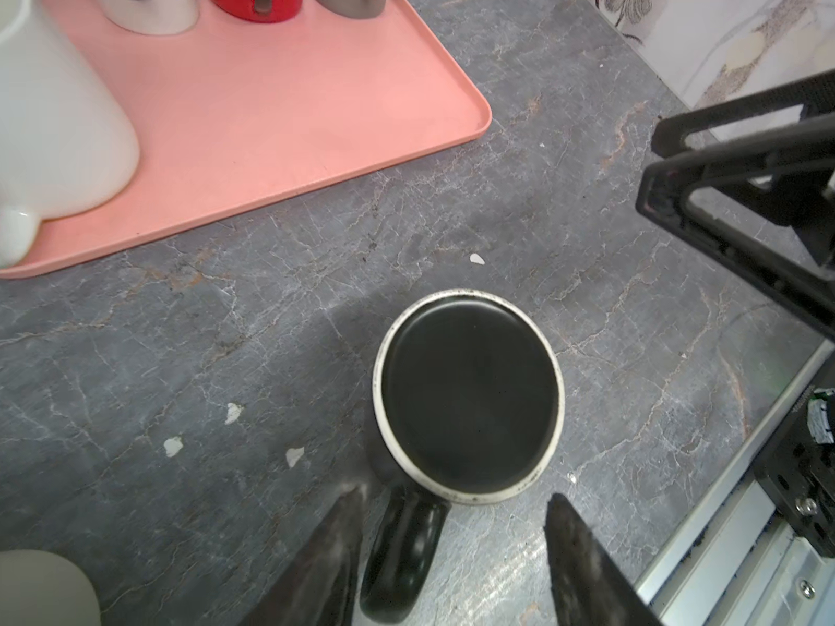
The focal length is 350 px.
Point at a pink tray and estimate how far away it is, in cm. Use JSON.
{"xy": [267, 111], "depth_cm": 28.3}
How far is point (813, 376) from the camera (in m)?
0.331
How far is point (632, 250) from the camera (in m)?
0.336
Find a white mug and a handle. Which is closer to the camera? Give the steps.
White mug: pixel (41, 151), depth ≈ 17.7 cm
Handle: pixel (399, 562), depth ≈ 12.2 cm
Depths: 12.2 < 17.7
Closer to the camera: handle
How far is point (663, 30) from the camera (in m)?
0.551
